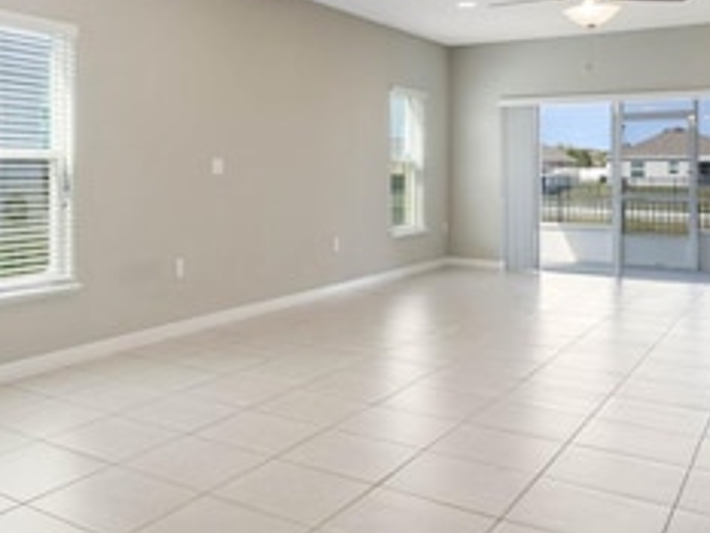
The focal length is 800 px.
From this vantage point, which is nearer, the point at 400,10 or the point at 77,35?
the point at 77,35

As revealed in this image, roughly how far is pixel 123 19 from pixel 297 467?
311 cm

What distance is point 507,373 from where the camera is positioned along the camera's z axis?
16.6ft

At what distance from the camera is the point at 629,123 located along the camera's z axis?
9.40 meters

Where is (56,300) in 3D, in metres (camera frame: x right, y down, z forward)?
(-1.80, 0.20, 4.60)

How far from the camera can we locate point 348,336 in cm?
591

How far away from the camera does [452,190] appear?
1002 centimetres

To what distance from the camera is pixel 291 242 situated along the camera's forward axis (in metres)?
6.92

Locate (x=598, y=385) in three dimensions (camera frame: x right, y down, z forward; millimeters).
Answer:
(1296, 620, 4874)

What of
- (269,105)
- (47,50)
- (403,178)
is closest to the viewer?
(47,50)

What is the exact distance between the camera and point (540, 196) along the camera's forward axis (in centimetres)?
984

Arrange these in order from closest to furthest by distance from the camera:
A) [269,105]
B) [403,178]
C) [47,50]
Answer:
[47,50], [269,105], [403,178]

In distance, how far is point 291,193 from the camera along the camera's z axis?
6.86m

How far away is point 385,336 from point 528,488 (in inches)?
108

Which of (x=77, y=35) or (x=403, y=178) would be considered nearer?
(x=77, y=35)

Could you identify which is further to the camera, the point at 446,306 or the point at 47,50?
the point at 446,306

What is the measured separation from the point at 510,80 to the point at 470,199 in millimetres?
1472

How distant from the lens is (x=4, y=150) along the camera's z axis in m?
4.21

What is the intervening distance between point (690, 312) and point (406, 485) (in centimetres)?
486

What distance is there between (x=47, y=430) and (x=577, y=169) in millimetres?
8069

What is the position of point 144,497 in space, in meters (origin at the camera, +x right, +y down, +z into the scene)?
(-0.79, 0.84, 2.97)

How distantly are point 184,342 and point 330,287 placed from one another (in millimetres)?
2343

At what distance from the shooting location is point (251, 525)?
2.82m
